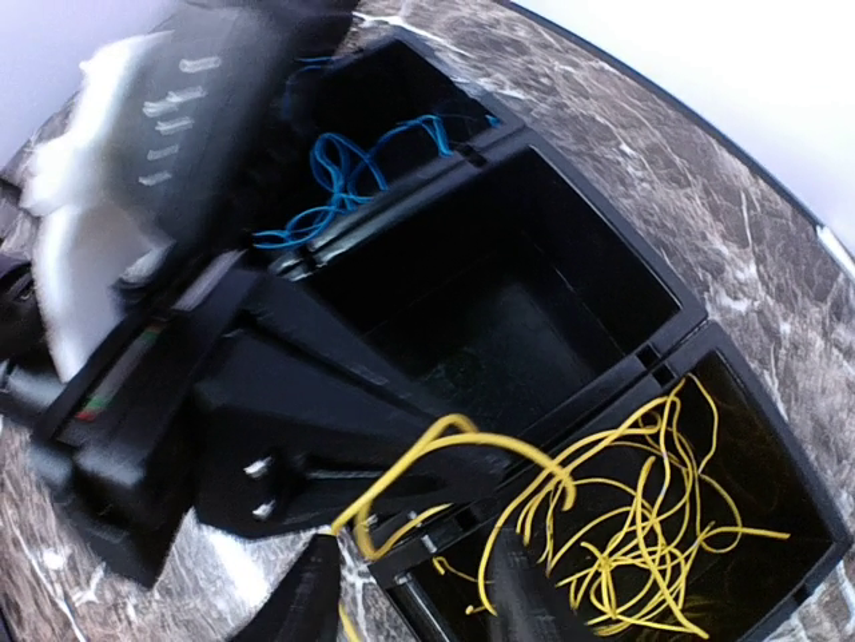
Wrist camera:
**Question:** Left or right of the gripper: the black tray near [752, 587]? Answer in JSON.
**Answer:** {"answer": "right"}

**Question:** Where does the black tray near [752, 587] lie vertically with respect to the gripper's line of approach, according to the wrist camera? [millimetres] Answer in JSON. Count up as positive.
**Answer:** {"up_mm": -77}

